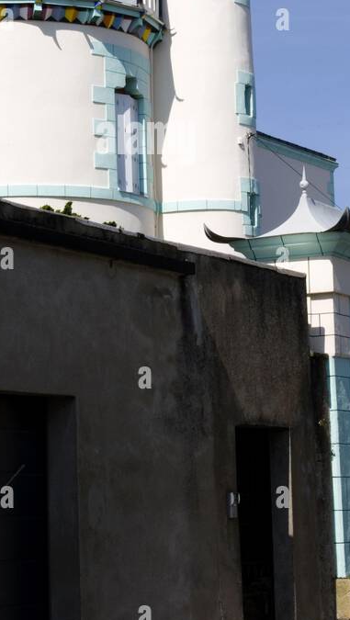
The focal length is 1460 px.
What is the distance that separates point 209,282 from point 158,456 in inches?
67.0

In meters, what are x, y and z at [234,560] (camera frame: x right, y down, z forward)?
(0.49, 2.07, 12.32)

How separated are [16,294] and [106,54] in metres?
14.8

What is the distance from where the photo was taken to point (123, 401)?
36.0ft

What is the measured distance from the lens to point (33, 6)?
2339cm

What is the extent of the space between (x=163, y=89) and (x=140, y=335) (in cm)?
1543

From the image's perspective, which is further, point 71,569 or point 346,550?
point 346,550

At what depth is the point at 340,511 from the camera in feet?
47.3

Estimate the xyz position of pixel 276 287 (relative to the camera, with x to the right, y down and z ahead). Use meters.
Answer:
(0.94, -0.21, 13.62)

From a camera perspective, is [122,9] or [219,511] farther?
[122,9]

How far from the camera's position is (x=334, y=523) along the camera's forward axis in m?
14.4

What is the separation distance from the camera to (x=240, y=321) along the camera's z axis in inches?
503

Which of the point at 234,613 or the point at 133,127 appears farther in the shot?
the point at 133,127

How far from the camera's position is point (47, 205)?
75.8 feet

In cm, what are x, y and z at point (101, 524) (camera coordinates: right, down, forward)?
(-52, 152, 1055)

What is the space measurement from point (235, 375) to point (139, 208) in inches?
484

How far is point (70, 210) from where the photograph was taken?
71.9 ft

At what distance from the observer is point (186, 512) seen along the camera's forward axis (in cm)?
1166

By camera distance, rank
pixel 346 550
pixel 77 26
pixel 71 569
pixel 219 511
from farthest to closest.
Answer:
pixel 77 26
pixel 346 550
pixel 219 511
pixel 71 569

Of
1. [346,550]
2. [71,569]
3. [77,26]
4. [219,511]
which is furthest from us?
[77,26]

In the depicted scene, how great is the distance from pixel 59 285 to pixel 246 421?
3083mm

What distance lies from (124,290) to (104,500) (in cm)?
159

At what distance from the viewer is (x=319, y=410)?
14.5m
